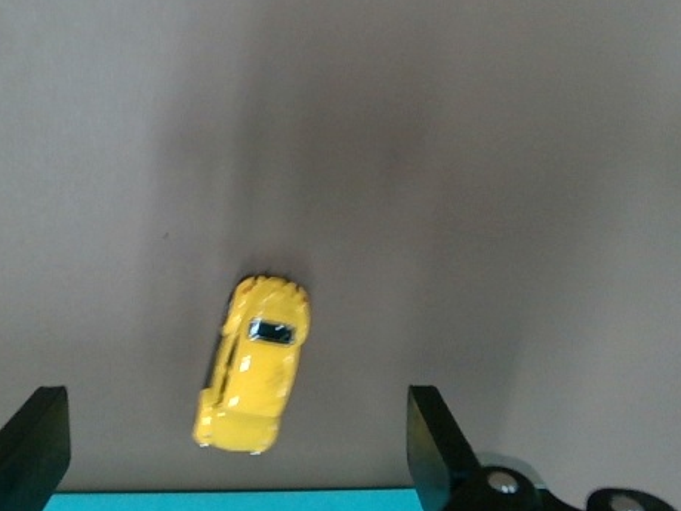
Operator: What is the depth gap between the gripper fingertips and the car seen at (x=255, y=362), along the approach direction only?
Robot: Approx. 14.1 cm.
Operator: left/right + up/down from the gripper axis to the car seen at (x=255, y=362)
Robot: 0.1 cm to the left, then 4.8 cm down.
